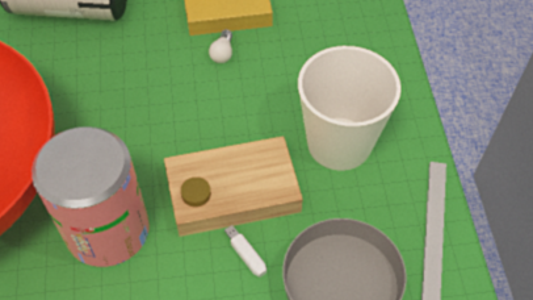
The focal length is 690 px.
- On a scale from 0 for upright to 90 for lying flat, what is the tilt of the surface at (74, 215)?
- about 0 deg
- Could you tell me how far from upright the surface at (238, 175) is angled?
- about 90 deg
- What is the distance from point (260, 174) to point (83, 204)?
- about 17.5 cm
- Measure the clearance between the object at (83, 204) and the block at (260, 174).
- about 2.4 cm
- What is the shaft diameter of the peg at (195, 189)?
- about 2.6 cm
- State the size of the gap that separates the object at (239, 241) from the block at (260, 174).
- about 0.4 cm
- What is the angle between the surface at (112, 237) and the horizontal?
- about 90 deg
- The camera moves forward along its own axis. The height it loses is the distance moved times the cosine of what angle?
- about 35 deg
